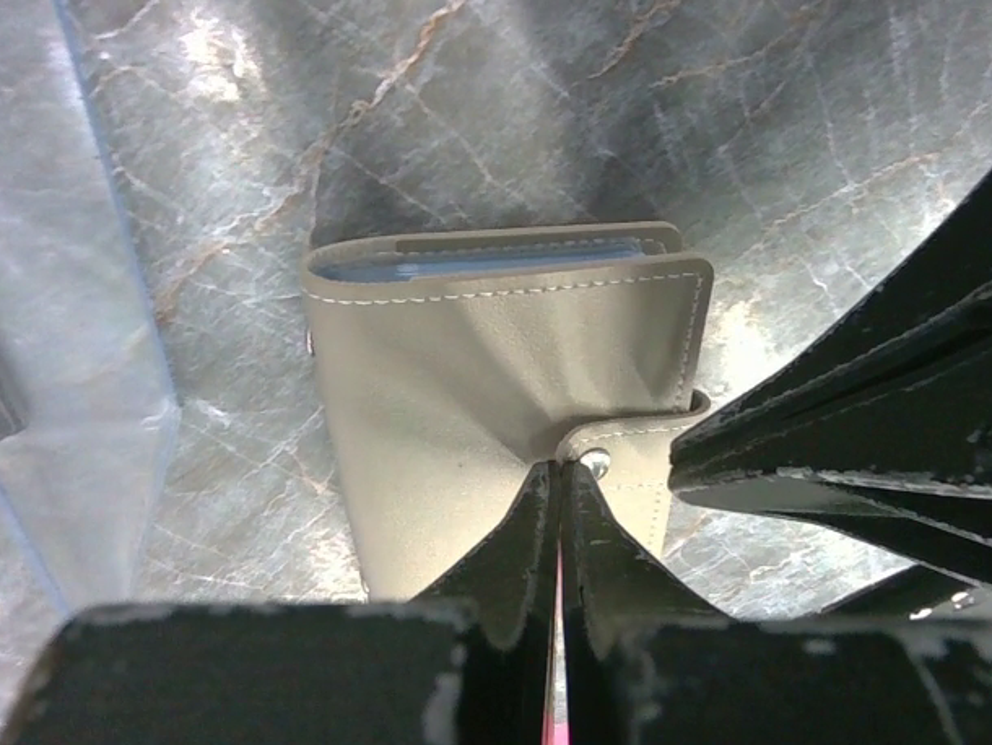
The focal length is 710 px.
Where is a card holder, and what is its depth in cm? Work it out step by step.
Pixel: (509, 357)
Opposite edges: (329, 427), (695, 369)
Span in pixels = sqrt((695 - 329)**2 + (427 - 369)**2) = 371 px
Real span ~ 7.6 cm
Distance = focal length * real span / span in pixels = 710 * 7.6 / 371 = 14.5 cm
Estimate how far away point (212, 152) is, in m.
0.119
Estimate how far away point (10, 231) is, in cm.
11.8
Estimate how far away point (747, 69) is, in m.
0.131
